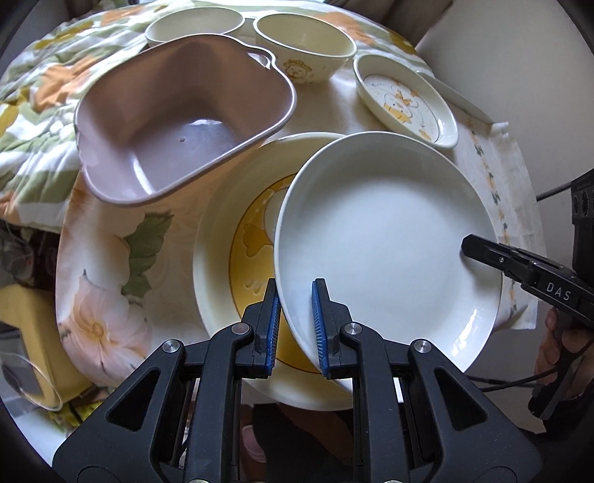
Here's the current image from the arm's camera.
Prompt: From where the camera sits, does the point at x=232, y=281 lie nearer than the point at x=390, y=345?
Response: no

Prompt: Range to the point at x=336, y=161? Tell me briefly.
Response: Around 14.3cm.

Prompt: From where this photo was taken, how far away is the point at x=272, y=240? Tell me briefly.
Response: Looks like 15.8cm.

